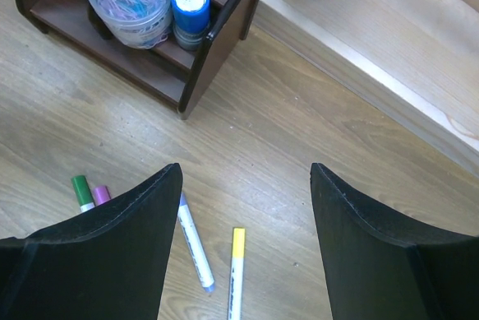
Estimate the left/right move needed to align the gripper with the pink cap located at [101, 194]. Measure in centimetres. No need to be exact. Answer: That's 15 centimetres left.
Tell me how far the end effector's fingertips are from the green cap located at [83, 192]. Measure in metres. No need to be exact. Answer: Looks like 0.25 metres.
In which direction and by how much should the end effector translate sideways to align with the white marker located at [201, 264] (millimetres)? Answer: About 52 millimetres left.
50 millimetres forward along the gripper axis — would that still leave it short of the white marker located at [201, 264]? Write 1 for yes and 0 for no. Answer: 0
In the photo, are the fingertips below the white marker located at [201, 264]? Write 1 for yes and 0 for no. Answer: 0.
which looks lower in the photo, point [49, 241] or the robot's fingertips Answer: In the photo, point [49, 241] appears lower than the robot's fingertips.
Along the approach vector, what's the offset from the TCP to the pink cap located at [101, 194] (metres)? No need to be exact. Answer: 0.08 metres or so.
